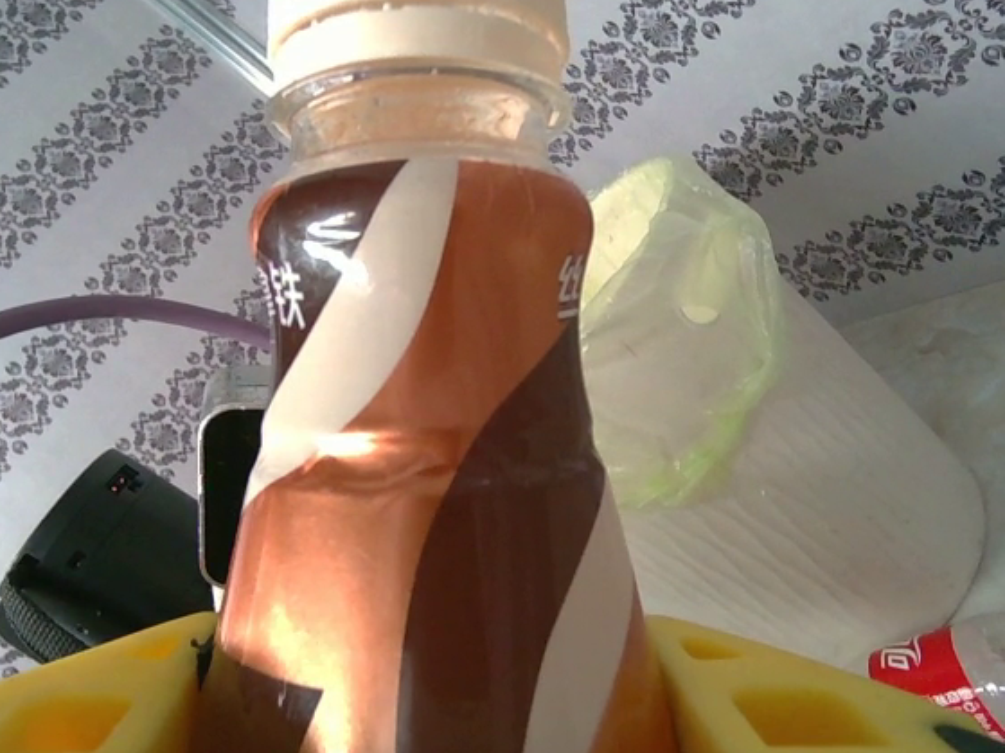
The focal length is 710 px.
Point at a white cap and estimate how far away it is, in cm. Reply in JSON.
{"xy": [443, 6], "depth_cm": 7.6}
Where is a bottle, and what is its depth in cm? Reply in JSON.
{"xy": [432, 644], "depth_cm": 6.6}
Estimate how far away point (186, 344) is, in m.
0.791
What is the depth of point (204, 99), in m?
0.840
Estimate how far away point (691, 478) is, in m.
0.373
